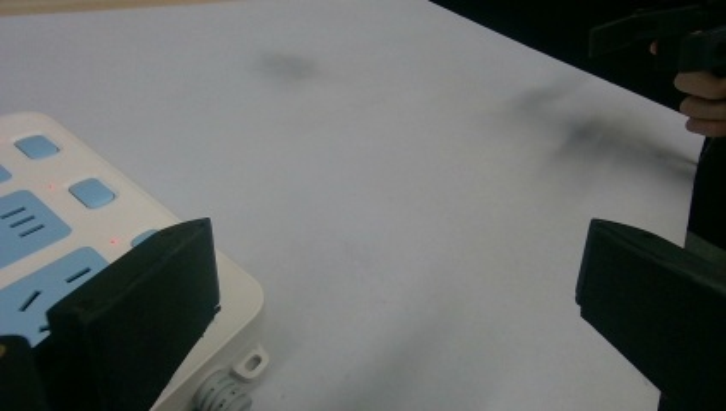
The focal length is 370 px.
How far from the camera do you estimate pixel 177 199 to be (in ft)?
0.671

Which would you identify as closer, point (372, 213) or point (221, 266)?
point (221, 266)

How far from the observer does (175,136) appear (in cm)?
24.1

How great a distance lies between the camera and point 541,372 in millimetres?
177

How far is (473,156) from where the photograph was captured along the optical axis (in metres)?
0.301

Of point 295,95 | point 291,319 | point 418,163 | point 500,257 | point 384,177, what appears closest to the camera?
point 291,319

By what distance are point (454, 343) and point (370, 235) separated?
2.91 inches

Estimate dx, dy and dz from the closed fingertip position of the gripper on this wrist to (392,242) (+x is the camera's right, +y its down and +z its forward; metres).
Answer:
(0.008, 0.014, 0.104)

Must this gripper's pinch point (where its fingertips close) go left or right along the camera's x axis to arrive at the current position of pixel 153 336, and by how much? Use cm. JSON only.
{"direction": "left", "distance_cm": 4.7}

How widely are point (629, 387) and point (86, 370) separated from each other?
22.2cm

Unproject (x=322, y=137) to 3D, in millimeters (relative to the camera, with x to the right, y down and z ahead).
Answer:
(-30, -50, 275)

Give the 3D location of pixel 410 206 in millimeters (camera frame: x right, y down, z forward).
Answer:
(30, 0, 242)

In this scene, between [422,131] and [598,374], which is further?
[422,131]

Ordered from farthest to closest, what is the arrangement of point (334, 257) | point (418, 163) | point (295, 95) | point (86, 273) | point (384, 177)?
point (295, 95) > point (418, 163) > point (384, 177) > point (334, 257) > point (86, 273)

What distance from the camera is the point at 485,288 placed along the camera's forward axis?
207mm

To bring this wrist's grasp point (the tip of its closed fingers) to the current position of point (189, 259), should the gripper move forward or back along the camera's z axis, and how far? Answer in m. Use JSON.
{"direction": "back", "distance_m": 0.036}

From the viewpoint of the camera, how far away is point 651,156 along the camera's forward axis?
37.3 centimetres

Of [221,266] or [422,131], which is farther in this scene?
[422,131]

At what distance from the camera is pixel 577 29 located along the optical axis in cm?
58.3

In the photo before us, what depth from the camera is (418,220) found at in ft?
0.771

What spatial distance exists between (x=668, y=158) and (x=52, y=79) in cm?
54.3

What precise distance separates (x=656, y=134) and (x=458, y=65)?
9.32 inches

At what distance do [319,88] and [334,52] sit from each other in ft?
0.268

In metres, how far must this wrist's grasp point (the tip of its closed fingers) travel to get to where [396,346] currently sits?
0.082

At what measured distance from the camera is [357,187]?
0.803ft

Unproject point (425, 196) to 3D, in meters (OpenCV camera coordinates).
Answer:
(0.042, -0.007, 0.253)

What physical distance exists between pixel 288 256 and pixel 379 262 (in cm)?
4.9
